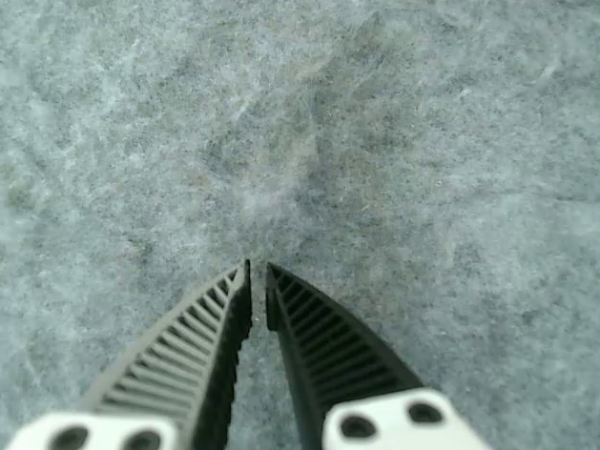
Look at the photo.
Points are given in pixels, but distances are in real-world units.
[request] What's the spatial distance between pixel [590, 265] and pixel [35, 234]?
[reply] around 0.183 m
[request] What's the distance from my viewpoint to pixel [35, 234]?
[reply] around 0.143 m
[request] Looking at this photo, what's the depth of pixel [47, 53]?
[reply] around 0.156 m
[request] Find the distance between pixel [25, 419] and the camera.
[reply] around 0.130 m
